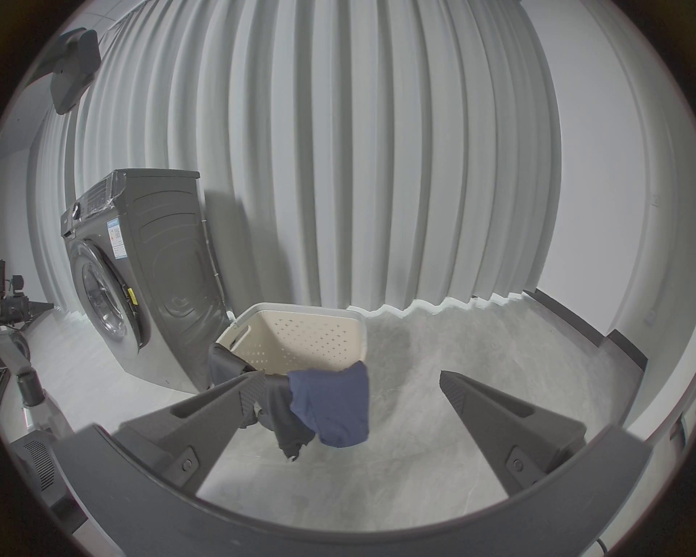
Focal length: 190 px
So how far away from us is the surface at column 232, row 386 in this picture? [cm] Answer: 7.4 cm
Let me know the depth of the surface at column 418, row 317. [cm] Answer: 108.5 cm
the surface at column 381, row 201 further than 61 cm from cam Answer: Yes
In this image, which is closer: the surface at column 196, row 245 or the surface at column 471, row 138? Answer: The surface at column 196, row 245
